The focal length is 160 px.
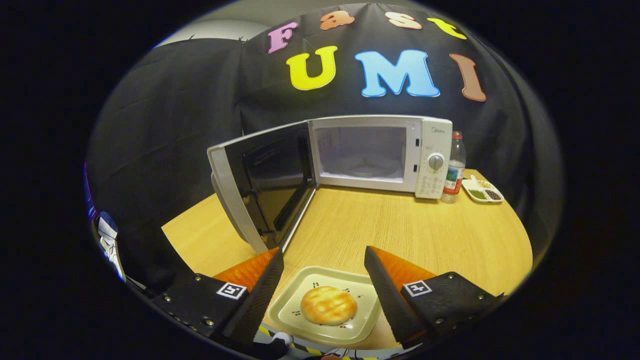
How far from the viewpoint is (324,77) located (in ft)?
2.108

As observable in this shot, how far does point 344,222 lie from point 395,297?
30.8cm

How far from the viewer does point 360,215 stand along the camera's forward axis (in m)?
0.384

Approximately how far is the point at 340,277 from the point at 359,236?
11.7 cm

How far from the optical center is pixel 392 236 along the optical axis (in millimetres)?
301

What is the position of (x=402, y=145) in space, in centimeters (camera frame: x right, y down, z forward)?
(20.5, -12.3, 38.5)

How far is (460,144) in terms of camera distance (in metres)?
0.300

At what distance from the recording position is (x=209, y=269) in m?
0.242

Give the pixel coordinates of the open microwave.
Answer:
(380,152)

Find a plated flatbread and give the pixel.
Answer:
(328, 305)

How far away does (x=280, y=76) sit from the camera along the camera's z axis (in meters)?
0.714

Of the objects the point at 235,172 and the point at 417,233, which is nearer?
the point at 235,172

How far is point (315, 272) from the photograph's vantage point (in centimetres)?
24.0

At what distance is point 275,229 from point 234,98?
3.517ft

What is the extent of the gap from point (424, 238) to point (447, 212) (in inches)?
5.29

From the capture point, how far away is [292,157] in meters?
0.339

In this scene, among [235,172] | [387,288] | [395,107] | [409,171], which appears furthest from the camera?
[395,107]

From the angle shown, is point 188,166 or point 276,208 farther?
point 188,166

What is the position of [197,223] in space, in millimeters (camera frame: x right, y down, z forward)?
(-416, 139, 403)
